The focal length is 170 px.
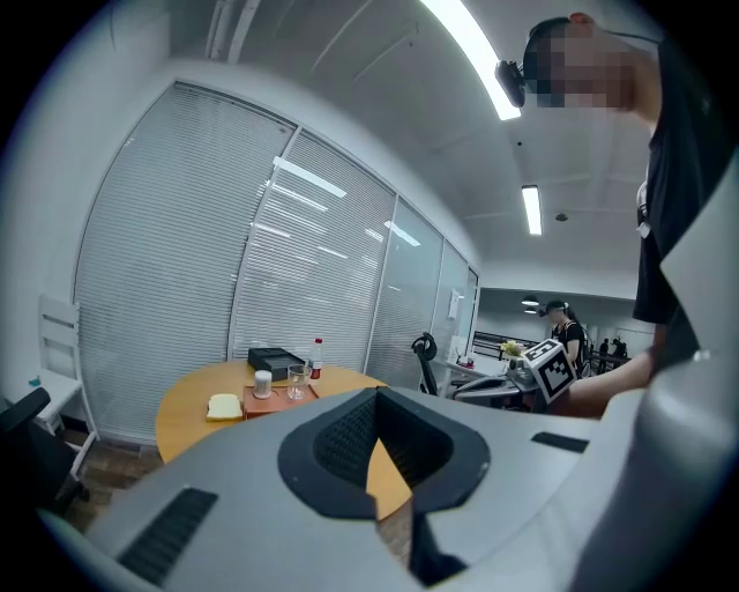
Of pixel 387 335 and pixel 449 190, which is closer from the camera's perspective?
pixel 387 335

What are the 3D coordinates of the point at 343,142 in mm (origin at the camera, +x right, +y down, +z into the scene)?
(-262, -1383, 1232)

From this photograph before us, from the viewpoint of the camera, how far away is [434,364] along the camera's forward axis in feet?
7.830

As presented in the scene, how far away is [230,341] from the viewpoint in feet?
2.767

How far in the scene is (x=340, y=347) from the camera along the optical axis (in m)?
1.367

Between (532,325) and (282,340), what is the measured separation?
210.55 inches

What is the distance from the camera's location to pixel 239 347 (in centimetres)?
88.8

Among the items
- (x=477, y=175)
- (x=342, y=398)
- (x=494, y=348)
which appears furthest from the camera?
(x=494, y=348)

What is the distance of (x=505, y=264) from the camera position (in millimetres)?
3258

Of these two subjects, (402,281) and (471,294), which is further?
(471,294)

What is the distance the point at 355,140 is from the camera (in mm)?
1304

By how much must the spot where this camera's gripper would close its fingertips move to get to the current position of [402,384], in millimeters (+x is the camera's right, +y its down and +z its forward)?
(347, 990, 1851)

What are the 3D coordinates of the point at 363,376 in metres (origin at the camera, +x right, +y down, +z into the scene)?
(-0.060, 0.478, 1.009)

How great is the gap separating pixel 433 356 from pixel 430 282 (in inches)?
50.16

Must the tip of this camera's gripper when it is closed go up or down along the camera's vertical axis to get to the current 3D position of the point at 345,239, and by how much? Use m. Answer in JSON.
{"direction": "up", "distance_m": 0.517}

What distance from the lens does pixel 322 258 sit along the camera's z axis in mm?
1224

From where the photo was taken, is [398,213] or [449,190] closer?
[398,213]

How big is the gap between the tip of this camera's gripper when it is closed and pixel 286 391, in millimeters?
589

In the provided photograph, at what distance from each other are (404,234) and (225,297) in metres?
1.682

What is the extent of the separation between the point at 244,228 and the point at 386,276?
3.992 feet

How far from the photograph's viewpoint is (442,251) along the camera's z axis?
2354mm

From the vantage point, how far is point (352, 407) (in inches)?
3.24

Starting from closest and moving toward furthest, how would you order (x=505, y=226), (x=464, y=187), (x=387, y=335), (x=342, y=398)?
(x=342, y=398) < (x=387, y=335) < (x=464, y=187) < (x=505, y=226)

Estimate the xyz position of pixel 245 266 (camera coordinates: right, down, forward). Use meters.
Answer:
(-0.755, -0.188, 0.887)

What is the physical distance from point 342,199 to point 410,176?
3.698 feet

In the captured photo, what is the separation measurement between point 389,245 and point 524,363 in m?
1.561

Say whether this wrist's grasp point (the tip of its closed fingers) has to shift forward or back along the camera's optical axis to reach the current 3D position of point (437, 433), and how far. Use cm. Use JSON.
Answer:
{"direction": "back", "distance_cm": 5.1}
